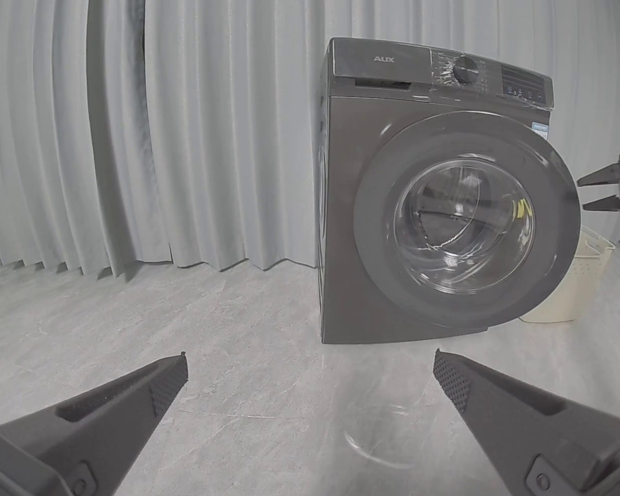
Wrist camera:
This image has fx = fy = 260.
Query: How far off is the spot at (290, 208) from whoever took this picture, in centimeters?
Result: 113 cm
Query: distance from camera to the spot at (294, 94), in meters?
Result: 0.90 m
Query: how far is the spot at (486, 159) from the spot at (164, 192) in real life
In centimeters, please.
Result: 117 cm
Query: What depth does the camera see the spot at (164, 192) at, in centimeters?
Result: 103 cm
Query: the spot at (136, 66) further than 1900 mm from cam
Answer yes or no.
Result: no
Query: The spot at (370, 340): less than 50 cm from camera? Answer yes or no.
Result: no
